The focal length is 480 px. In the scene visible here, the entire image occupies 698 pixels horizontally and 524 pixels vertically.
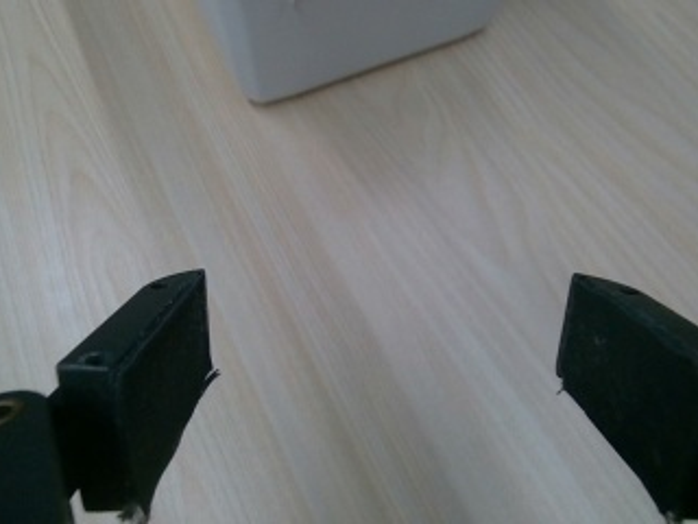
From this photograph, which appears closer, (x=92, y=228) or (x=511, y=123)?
(x=92, y=228)

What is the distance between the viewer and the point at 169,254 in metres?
0.229

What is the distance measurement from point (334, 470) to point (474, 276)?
0.361 feet

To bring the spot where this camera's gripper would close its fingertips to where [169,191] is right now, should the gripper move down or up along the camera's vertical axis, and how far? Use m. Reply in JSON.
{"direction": "up", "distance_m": 0.043}

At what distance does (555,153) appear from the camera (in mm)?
259

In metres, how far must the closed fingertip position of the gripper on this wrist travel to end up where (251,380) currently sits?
0.119

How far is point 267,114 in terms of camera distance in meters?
0.259

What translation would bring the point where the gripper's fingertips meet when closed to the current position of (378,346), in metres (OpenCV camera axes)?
(0.007, 0.032, 0.105)

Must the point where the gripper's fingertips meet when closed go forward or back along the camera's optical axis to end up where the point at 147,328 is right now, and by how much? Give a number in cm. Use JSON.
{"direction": "back", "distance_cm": 4.0}

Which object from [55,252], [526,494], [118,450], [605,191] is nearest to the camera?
[118,450]

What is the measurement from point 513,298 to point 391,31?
0.147 metres

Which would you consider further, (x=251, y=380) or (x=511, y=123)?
(x=511, y=123)

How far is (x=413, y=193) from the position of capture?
24.7 cm

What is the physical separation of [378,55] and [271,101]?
6.3cm

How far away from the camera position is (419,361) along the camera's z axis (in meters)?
0.216

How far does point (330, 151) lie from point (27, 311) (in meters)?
0.166

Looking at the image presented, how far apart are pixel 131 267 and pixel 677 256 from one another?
271mm

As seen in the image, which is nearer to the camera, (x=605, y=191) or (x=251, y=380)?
(x=251, y=380)

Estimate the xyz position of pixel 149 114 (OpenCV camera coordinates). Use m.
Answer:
(-0.109, -0.081, 0.256)

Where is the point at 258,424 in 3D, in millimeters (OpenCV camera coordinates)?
(-39, 70, 204)

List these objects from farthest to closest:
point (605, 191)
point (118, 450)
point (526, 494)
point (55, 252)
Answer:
point (605, 191)
point (55, 252)
point (526, 494)
point (118, 450)

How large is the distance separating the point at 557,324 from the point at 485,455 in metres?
0.070

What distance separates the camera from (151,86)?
262 mm

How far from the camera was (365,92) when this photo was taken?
10.51 inches

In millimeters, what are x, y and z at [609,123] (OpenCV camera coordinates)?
(146, -78, 269)

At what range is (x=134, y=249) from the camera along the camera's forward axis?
0.749ft

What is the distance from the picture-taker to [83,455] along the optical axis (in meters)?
0.065
